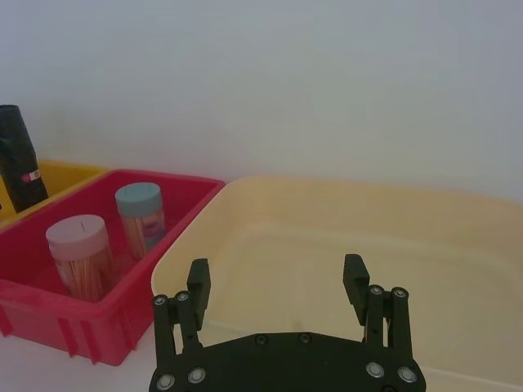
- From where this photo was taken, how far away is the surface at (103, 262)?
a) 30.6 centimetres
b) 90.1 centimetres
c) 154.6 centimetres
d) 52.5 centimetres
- a
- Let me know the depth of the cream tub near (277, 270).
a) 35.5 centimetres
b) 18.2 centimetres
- a
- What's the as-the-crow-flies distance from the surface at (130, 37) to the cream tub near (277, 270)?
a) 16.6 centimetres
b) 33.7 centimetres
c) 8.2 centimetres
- b
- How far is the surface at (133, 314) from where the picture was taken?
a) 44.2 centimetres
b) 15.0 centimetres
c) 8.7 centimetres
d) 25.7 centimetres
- d
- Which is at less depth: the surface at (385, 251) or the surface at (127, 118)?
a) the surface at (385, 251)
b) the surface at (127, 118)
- a
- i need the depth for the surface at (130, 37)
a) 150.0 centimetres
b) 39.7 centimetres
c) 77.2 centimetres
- b
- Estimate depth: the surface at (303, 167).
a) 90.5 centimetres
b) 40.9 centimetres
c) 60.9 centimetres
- b
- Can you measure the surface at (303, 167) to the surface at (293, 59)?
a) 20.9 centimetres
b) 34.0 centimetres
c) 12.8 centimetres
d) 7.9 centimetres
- c
